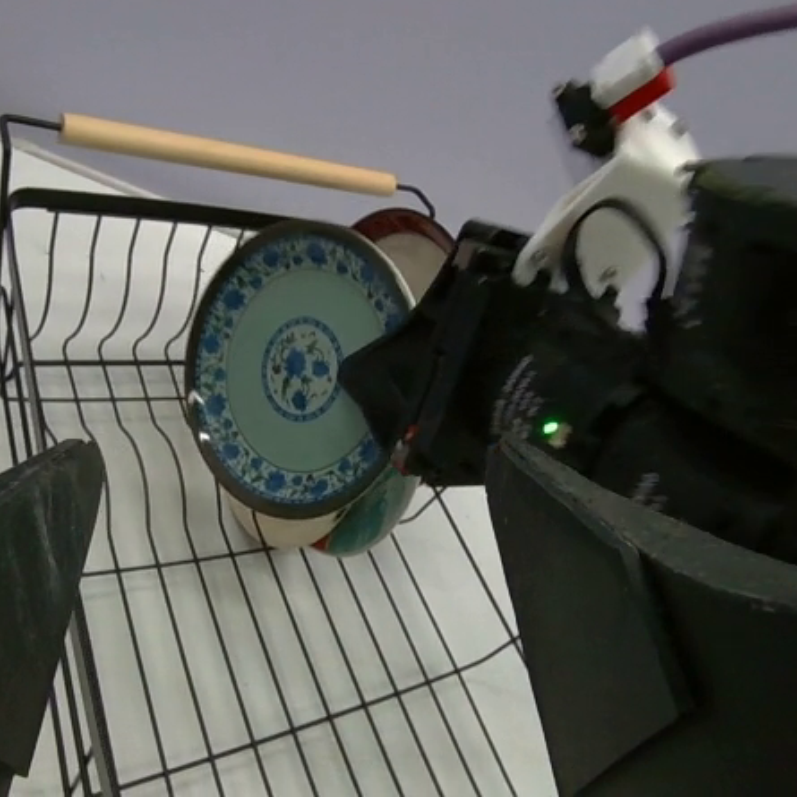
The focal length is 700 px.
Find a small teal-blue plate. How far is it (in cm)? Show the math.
Pixel: (305, 294)
Edges: (270, 514), (315, 222)
Size in pixels = sqrt((315 - 270)^2 + (514 - 222)^2) = 295 px
Physical size ≈ 15.5 cm
Depth = focal length * physical size / size in pixels = 700 * 15.5 / 295 = 36.8 cm
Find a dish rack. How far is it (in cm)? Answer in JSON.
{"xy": [233, 667], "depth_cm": 42.3}
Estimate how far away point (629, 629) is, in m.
0.084
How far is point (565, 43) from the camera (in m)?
0.625
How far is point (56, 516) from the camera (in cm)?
12.6
